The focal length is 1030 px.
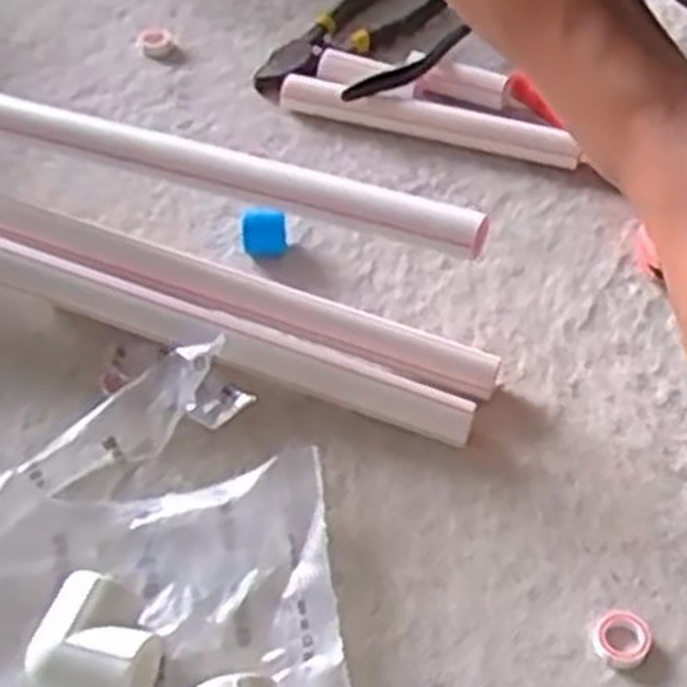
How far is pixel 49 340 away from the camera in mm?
493

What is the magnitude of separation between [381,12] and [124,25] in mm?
164

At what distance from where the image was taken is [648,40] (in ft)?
1.12

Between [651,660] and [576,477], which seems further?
[576,477]

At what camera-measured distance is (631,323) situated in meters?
0.49

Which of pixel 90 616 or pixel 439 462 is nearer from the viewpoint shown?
pixel 90 616

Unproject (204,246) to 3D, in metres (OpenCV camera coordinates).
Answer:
(-0.069, -0.050, 0.538)

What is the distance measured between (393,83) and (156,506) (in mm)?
292

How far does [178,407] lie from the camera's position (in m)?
0.44

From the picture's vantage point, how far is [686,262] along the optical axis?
0.34m

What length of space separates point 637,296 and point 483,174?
120mm

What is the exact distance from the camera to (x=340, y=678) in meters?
0.37

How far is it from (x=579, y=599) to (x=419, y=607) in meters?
0.06

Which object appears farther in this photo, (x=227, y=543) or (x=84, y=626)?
(x=227, y=543)

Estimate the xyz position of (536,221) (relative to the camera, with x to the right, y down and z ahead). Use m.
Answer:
(0.105, -0.066, 0.544)

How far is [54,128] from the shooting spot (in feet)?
1.52

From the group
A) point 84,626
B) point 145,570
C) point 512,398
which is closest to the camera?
point 84,626

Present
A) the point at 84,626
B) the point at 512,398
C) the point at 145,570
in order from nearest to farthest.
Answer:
the point at 84,626
the point at 145,570
the point at 512,398

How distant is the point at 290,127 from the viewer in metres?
0.60

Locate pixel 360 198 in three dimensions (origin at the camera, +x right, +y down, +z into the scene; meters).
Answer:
(0.008, -0.058, 0.414)

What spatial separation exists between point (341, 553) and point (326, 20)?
1.263ft

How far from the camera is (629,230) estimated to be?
53.6 centimetres

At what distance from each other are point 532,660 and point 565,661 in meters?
0.01
